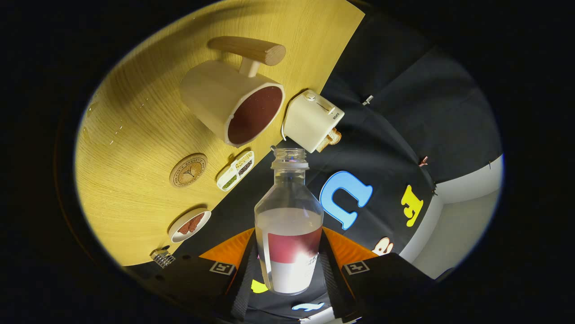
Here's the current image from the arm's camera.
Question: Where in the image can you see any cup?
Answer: (233, 105)

